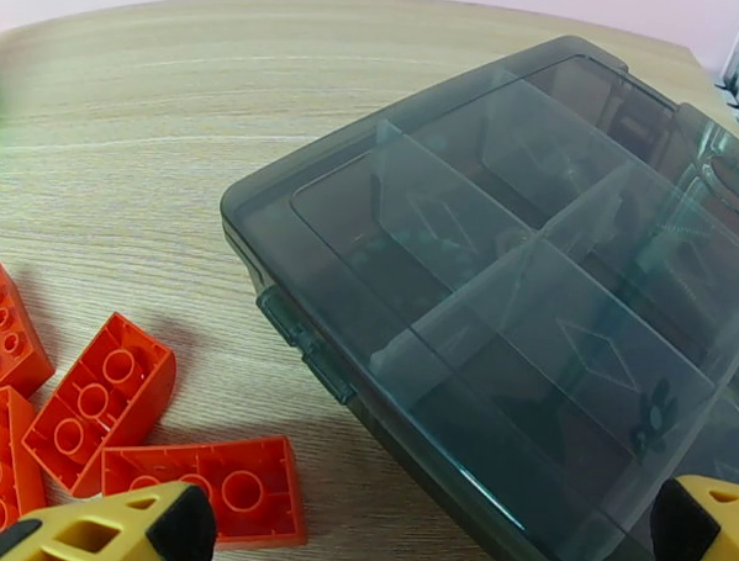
- Are the camera and the point at (x=119, y=476) separated by more than 61mm?
A. No
B. Yes
- B
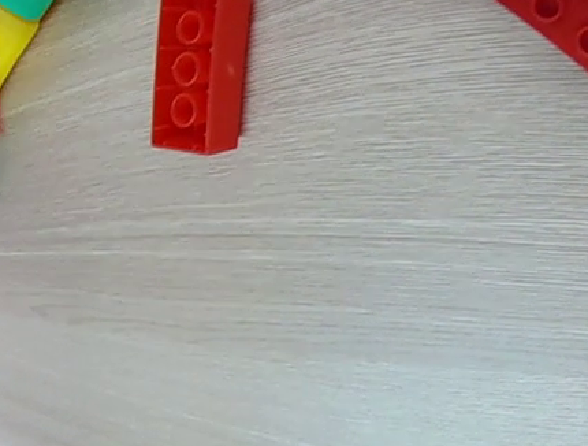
- Are the camera and the point at (x=21, y=378) separated by more than 200mm?
A. Yes
B. No
- A
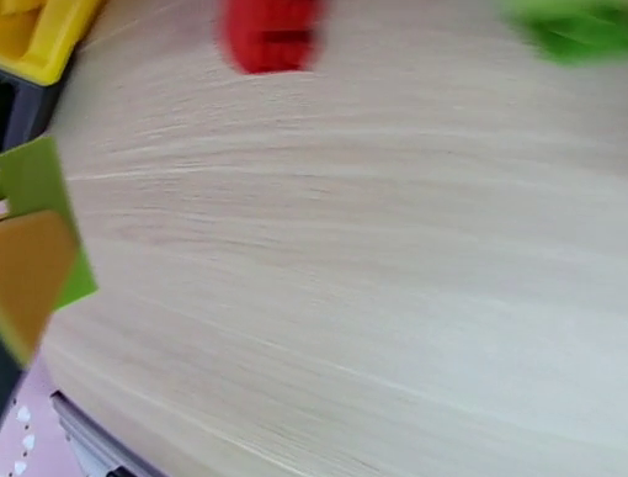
- Are the camera and the point at (x=214, y=286) separated by more than 200mm?
A. Yes
B. No
- A
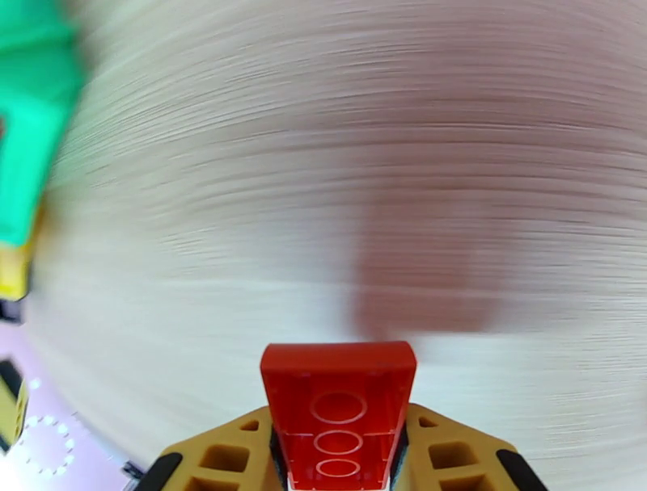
- Are the camera and the point at (x=581, y=297) separated by more than 44mm?
A. Yes
B. No
- A
